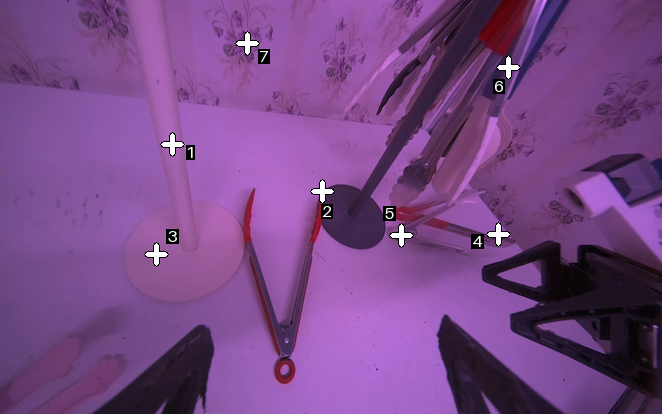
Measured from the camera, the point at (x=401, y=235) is 44.4 cm away.
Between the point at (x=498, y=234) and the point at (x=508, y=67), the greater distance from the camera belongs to the point at (x=498, y=234).
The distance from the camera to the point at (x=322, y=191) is 45.7 cm.
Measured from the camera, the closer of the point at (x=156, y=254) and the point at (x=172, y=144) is the point at (x=172, y=144).
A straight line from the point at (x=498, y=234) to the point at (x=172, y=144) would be 68.2 cm long.
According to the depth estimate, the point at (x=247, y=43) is 47.2 cm from the camera.
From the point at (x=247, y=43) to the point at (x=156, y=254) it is 41.1 cm.
